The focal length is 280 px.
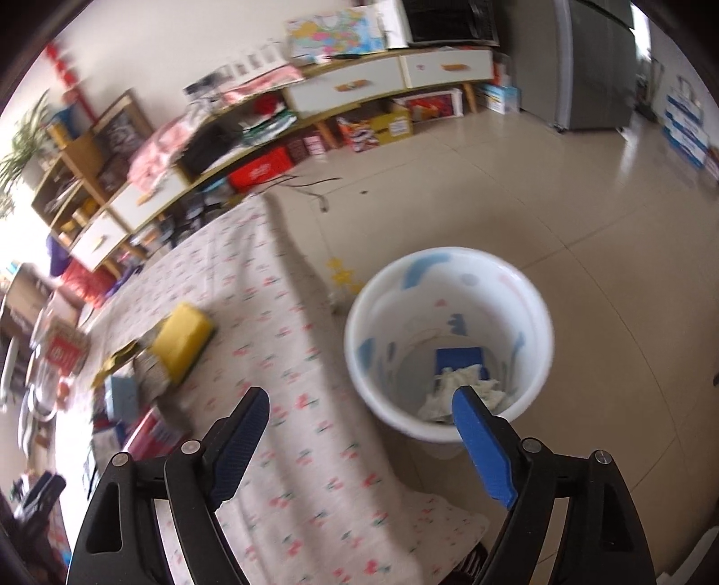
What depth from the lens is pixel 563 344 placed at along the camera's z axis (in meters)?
0.481

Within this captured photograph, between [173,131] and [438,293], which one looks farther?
[173,131]

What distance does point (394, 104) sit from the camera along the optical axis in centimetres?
99.0

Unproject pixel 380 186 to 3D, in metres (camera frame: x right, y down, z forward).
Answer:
(0.066, -0.441, 0.868)

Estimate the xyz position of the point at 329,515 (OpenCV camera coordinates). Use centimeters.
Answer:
(-2.5, 15.5, 17.4)

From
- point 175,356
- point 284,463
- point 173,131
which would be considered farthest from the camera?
point 173,131

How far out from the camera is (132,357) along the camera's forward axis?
9.69 inches

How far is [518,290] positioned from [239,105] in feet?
3.779

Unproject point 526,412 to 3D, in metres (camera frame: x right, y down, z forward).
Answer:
(0.321, 0.185, 0.446)

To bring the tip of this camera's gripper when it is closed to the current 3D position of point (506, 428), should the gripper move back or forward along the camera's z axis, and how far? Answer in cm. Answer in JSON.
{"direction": "back", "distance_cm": 5.3}

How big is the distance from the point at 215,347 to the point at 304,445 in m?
0.153

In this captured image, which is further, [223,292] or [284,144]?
[284,144]

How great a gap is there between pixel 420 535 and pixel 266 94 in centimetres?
136.9

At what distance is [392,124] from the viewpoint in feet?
3.143

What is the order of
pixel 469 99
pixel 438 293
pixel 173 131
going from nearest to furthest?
pixel 438 293 < pixel 173 131 < pixel 469 99

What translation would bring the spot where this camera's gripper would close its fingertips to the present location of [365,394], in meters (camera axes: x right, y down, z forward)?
(0.002, 0.028, 0.094)

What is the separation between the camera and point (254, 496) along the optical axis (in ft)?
0.619

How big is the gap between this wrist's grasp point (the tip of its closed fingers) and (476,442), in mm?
61

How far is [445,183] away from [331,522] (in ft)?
3.016

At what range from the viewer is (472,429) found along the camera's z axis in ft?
0.282

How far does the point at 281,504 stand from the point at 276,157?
1258mm

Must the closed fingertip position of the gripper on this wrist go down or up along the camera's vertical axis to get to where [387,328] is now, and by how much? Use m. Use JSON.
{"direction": "up", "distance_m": 0.023}

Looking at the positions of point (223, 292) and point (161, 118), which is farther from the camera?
point (161, 118)

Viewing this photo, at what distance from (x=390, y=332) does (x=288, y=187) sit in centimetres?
93.2

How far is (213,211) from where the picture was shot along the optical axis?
3.487 feet

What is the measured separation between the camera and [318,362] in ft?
0.806

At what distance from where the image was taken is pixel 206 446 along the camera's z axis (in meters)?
0.067
